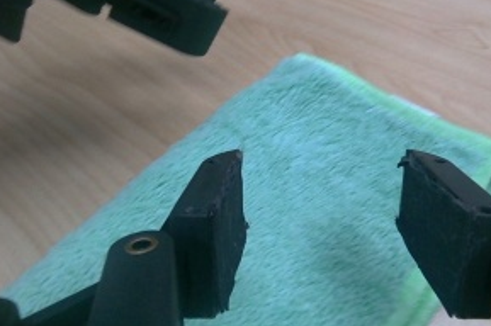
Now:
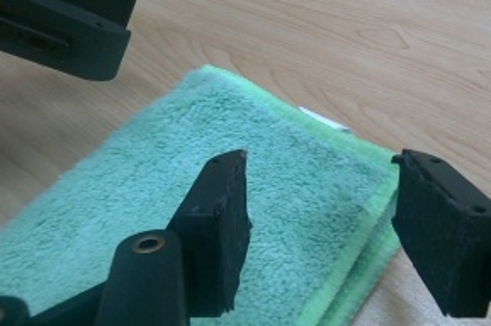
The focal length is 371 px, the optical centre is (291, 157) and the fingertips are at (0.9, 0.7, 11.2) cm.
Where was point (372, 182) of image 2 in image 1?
[471, 164]
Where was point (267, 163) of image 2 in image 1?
[365, 144]
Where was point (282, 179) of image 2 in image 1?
[381, 158]
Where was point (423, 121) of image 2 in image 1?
out of view
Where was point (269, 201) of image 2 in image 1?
[370, 177]
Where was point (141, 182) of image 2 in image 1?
[247, 155]
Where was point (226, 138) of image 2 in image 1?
[324, 120]
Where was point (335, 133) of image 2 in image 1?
[430, 120]
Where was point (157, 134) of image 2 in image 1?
[259, 113]
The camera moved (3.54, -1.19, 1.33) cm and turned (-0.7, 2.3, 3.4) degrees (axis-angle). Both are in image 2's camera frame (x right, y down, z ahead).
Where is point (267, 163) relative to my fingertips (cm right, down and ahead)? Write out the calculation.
Same point in image 1: (365, 144)
Lens distortion: small
Without the rotation = (365, 144) rotated by (0.7, -2.3, -3.4) degrees = (349, 136)
Parallax in x = 349 - 267 = 82 px
Pixels from centre = 349 - 291 = 58 px
Depth = (focal length · move right - pixels from centre · move ahead) / parallax = (371 · 3.54 - 58 · 1.33) / 82 = (1313.34 - 77.14) / 82 = 1236.2 / 82 = 15.1 cm
Right of the camera = (x - centre x) · depth / focal length = (267 - 291) · 15.1 / 371 = -1.0 cm
Down from the camera = (y - centre y) · depth / focal length = (163 - 157) · 15.1 / 371 = 0.2 cm
Offset = (right, down, depth) - fingertips = (-1.0, 0.2, 15.1) - (0.9, 0.7, 11.2) = (-1.9, -0.5, 3.9) cm
Between the fingers? no
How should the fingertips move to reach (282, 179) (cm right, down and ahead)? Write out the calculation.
Same point in image 1: (381, 158)
Lens distortion: small
Without the rotation = (381, 158) rotated by (0.7, -2.3, -3.4) degrees = (365, 149)
Parallax in x = 365 - 282 = 83 px
Pixels from centre = 365 - 291 = 74 px
Depth = (focal length · move right - pixels from centre · move ahead) / parallax = (371 · 3.54 - 74 · 1.33) / 83 = (1313.34 - 98.42) / 83 = 1214.92 / 83 = 14.6 cm
Right of the camera = (x - centre x) · depth / focal length = (282 - 291) · 14.6 / 371 = -0.4 cm
Down from the camera = (y - centre y) · depth / focal length = (179 - 157) · 14.6 / 371 = 0.9 cm
Offset = (right, down, depth) - fingertips = (-0.4, 0.9, 14.6) - (0.9, 0.7, 11.2) = (-1.3, 0.2, 3.4) cm
Between the fingers? no
